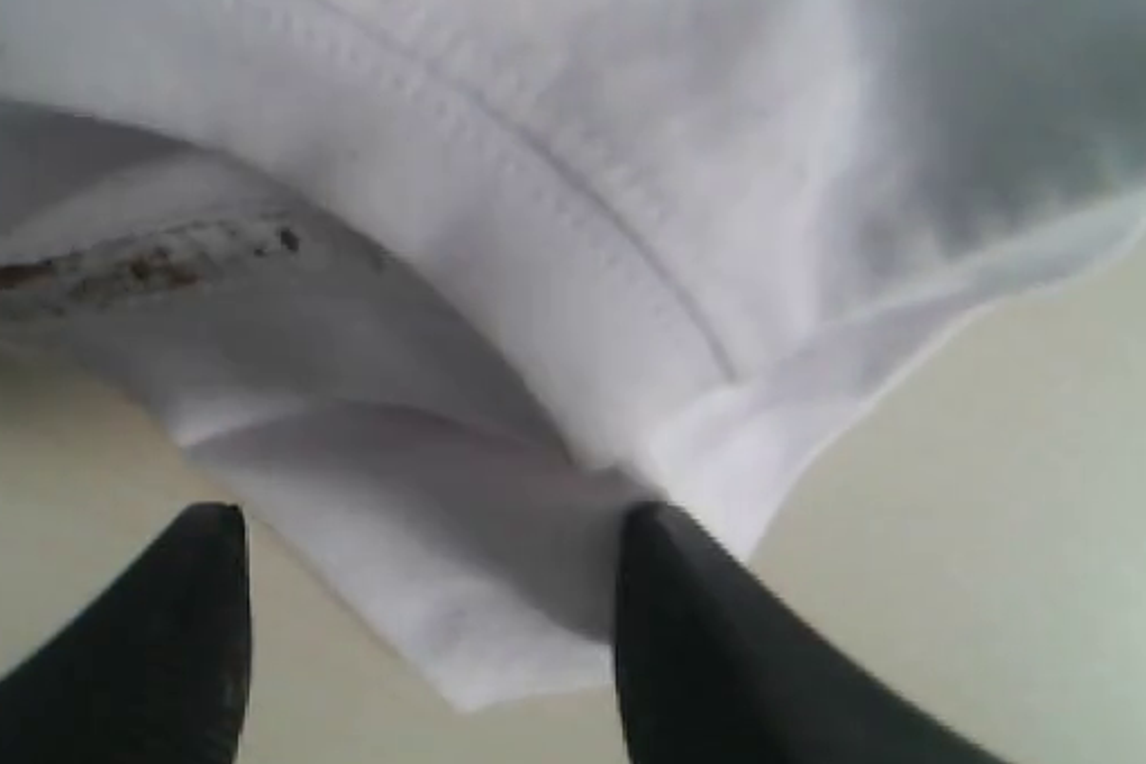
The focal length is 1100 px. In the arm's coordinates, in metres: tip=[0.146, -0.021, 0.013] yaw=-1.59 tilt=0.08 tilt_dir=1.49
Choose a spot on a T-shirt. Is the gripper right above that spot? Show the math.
T-shirt: pixel (477, 569)
Going straight down, the gripper lands at: (452, 494)
Gap right in the image: about 0.003 m
Gap up in the image: about -0.012 m
Image right, in the arm's axes = (cos(yaw), sin(yaw)) = (cos(-1.59), sin(-1.59)) = (-0.019, -1.000)
Image up, in the arm's axes = (-sin(yaw), cos(yaw)) = (1.000, -0.019)
Move = gap right * image right + gap up * image up = 0.003 * (-0.019, -1.000) + (-0.012) * (1.000, -0.019) = (-0.012, -0.003) m
New position = tip + move = (0.146, -0.021) + (-0.012, -0.003) = (0.134, -0.024) m
Distance to move = sqrt((-0.012)^2 + (-0.003)^2) = 0.012 m
Lined up (within 0.02 m)? 0.012 < 0.02, so yes
